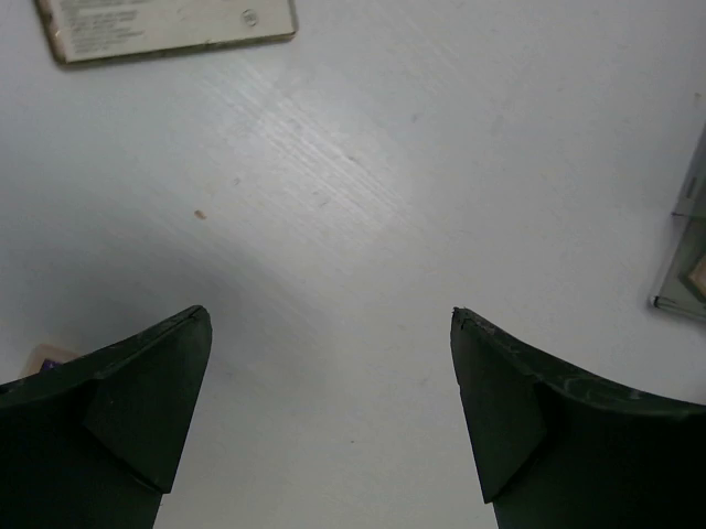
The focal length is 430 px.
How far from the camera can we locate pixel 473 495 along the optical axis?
1.188 feet

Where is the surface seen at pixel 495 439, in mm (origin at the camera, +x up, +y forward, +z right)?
(-41, 104, 37)

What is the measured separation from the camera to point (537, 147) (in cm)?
32.2

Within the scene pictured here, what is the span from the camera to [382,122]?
0.284m

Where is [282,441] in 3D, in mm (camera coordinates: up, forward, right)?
(-121, 303, -43)

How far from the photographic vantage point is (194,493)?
29.0cm

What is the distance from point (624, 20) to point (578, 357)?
26.9 centimetres

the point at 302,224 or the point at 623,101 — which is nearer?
the point at 302,224

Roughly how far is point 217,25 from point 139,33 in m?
0.041

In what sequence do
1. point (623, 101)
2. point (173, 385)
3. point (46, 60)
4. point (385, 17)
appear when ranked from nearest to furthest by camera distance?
1. point (173, 385)
2. point (46, 60)
3. point (385, 17)
4. point (623, 101)

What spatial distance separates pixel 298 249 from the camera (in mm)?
282

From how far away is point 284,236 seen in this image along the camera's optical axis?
0.913 ft

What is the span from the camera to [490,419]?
108mm

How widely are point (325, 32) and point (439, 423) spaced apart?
29.1cm

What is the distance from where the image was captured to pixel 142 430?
0.101m

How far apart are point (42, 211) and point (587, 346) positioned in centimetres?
41.2

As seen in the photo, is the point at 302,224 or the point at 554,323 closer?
the point at 302,224
